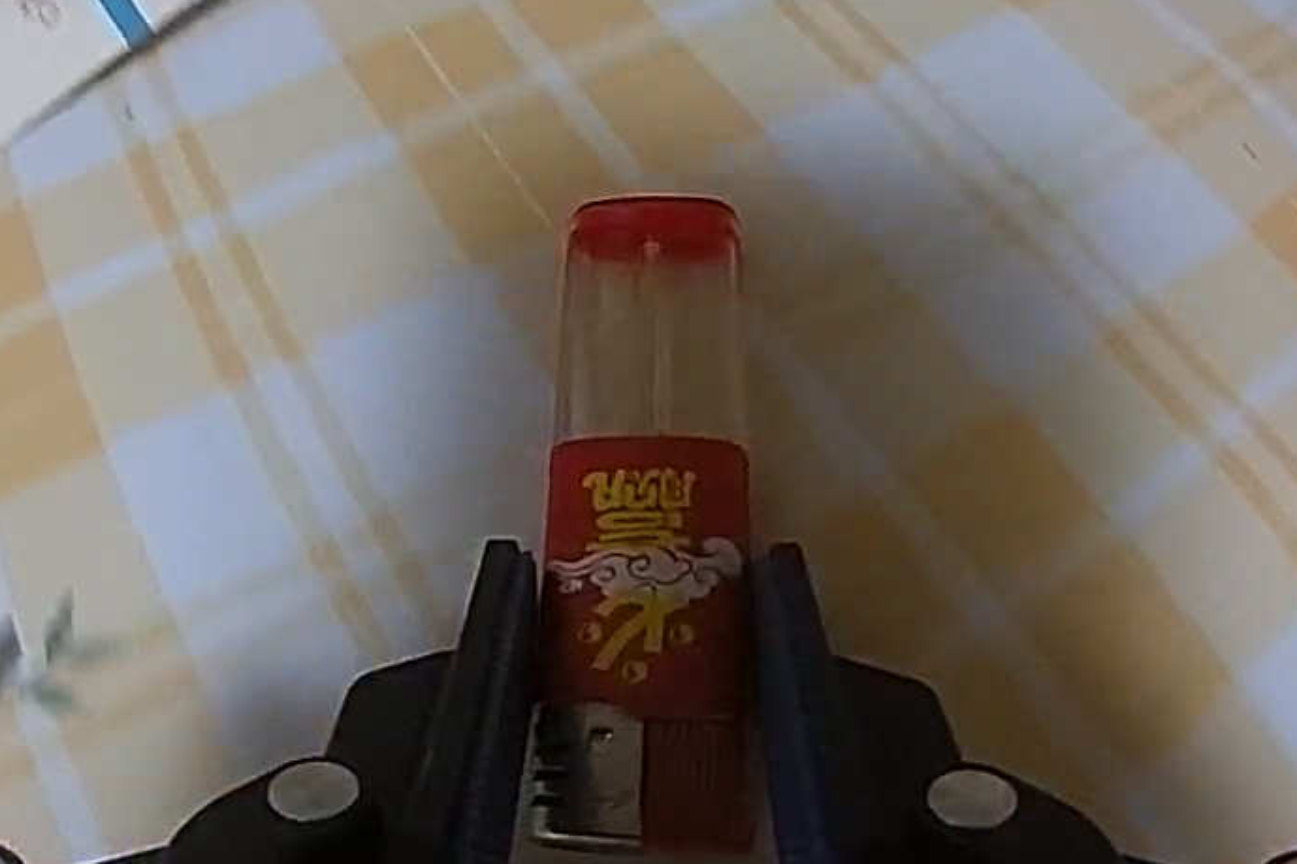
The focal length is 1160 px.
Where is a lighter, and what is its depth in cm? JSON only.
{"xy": [648, 443], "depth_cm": 13.1}
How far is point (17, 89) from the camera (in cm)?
17.0
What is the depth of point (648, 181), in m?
0.17
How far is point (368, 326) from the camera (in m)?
0.15
